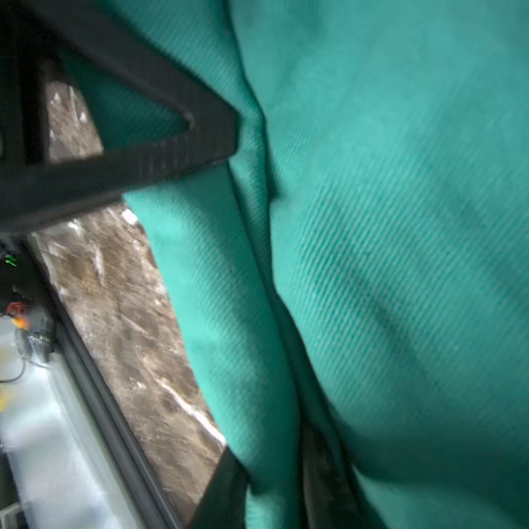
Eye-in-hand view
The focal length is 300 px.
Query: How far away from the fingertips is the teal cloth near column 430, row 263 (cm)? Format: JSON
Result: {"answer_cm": 7.0}
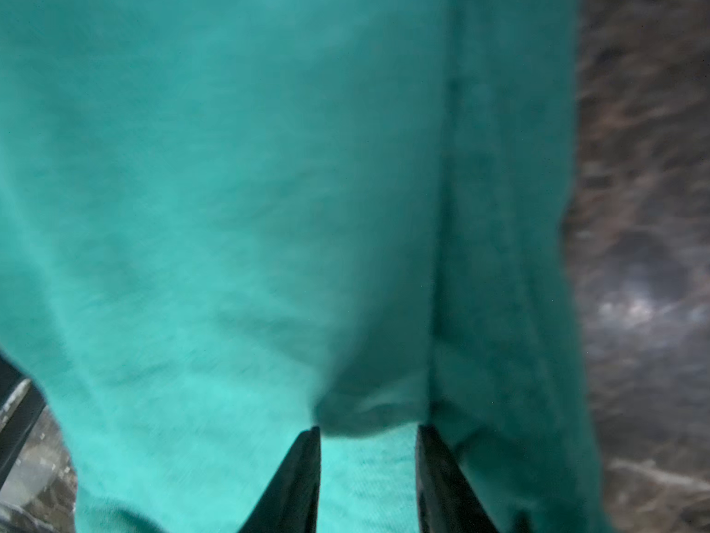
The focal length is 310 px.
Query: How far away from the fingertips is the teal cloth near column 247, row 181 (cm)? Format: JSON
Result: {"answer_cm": 7.7}
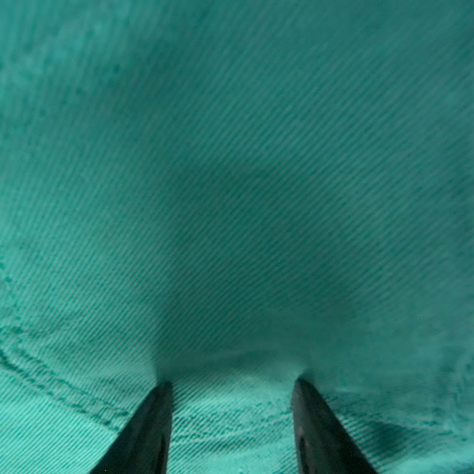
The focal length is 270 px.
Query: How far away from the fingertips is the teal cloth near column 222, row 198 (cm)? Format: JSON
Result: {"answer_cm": 6.5}
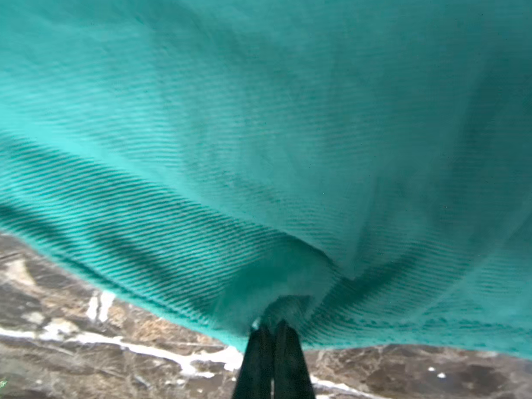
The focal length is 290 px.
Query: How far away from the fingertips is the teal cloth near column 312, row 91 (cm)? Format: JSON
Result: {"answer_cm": 7.3}
